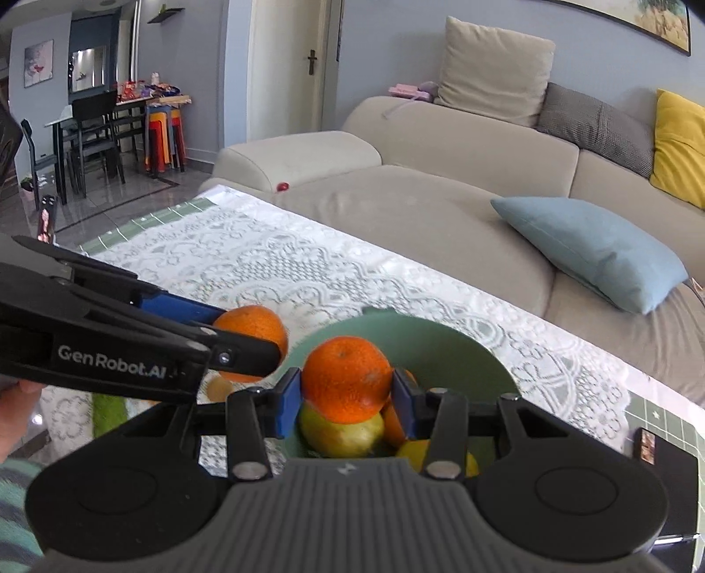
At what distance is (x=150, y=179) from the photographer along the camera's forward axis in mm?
2429

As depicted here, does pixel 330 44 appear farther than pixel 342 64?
Yes

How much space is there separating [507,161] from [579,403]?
0.976m

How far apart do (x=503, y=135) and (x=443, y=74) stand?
0.379m

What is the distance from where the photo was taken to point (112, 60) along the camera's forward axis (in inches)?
112.89

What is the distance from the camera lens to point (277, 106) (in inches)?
97.65

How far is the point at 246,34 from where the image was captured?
1789 millimetres

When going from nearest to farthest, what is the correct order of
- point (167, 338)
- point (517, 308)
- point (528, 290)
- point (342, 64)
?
point (167, 338)
point (517, 308)
point (528, 290)
point (342, 64)

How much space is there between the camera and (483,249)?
0.637 m

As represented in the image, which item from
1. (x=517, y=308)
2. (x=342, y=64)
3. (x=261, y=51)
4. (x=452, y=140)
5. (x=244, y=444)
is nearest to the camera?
(x=244, y=444)

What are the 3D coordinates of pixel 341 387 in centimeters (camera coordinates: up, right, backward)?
(-3.6, -0.2, -12.9)

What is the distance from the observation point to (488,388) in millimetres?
267

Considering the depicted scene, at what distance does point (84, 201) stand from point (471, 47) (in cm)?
297.2

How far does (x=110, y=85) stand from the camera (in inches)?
120.14

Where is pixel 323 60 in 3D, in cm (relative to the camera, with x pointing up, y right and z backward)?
(220.0, -22.0, -250.1)

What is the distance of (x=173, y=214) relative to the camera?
686mm

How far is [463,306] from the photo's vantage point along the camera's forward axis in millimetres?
472

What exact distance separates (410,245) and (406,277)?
0.415 feet

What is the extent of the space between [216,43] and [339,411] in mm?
2738

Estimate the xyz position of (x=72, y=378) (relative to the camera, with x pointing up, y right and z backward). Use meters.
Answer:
(-0.021, -0.072, -0.062)

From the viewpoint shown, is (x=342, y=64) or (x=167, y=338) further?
(x=342, y=64)

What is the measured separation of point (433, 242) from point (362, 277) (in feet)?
0.688

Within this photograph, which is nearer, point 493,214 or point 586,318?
point 586,318
